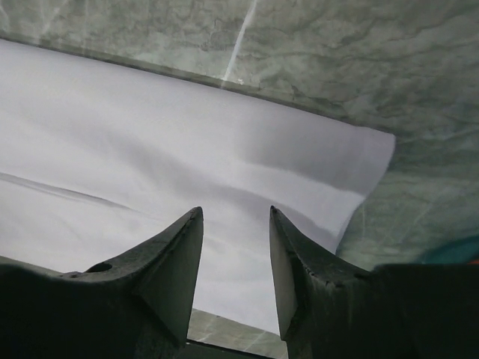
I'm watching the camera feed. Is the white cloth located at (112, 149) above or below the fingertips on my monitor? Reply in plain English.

In the shot, the white cloth located at (112, 149) is above the fingertips.

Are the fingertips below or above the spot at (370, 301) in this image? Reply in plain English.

In the image, the fingertips are above the spot at (370, 301).

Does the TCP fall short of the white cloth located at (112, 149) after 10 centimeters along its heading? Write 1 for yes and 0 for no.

0

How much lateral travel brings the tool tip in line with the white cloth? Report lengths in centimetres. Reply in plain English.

For the white cloth: 8.6 centimeters left.

